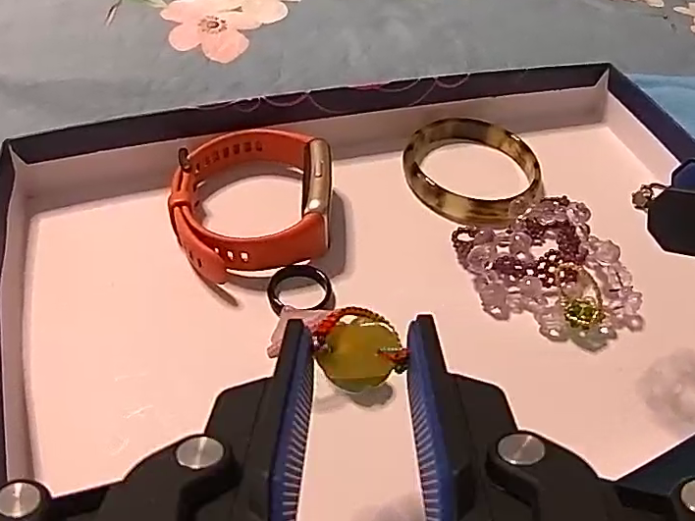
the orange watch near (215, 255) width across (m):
0.06
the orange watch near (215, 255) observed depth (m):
0.20
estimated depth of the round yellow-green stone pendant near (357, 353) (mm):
123
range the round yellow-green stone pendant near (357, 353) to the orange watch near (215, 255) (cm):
9
